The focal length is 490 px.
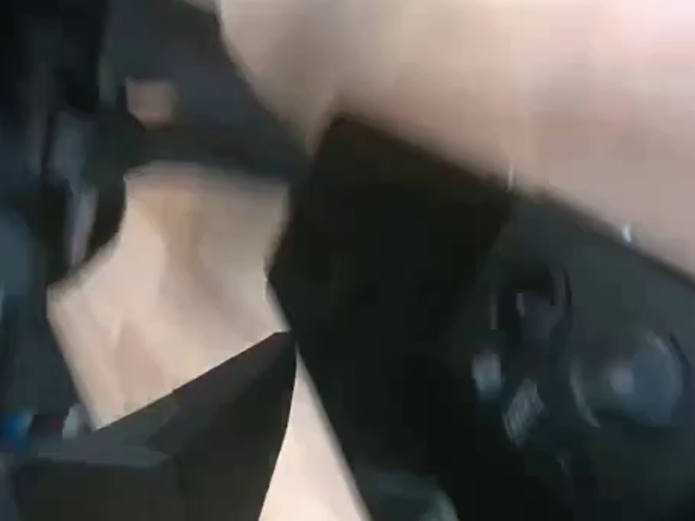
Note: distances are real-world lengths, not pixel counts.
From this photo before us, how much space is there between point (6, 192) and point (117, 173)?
1.49 inches

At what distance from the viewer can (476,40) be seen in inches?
5.48

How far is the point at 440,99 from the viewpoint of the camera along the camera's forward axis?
0.480 feet

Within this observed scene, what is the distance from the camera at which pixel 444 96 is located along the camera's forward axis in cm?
14.5

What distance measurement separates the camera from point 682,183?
94mm

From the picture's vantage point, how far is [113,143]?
0.562 ft

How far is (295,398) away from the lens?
174 mm

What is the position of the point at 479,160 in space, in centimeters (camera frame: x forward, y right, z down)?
(13.2, 3.6, -2.7)

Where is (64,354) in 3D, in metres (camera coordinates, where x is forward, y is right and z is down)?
(0.388, -0.215, 0.072)

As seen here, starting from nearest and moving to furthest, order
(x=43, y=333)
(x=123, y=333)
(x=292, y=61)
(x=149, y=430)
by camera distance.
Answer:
(x=149, y=430) → (x=292, y=61) → (x=123, y=333) → (x=43, y=333)

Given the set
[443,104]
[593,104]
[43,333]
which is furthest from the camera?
[43,333]

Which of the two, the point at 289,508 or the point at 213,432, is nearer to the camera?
the point at 213,432

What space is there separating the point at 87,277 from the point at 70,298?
0.040 m

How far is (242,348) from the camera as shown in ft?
0.675

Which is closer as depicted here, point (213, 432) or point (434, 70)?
point (213, 432)

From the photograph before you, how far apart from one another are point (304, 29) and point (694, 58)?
0.154m

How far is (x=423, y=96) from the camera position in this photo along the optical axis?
0.152 meters

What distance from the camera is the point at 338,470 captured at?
15.3 cm

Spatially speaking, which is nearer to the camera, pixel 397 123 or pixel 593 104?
pixel 593 104

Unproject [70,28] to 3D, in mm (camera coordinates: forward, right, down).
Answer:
(159, -86, -73)

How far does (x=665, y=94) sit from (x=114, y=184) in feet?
0.554

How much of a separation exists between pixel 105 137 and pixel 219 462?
0.456ft

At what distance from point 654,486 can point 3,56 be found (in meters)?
0.200
